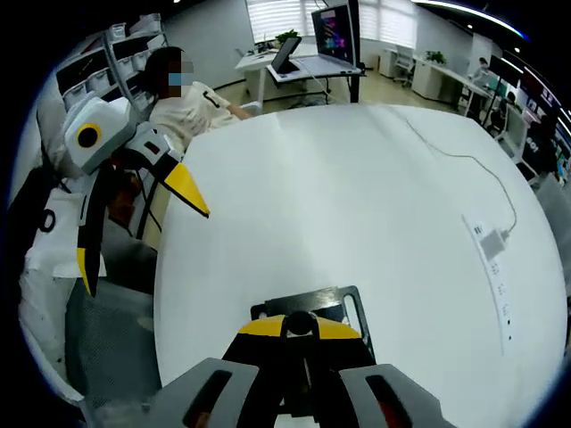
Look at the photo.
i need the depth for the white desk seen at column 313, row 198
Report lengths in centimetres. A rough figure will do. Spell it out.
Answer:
thirty centimetres
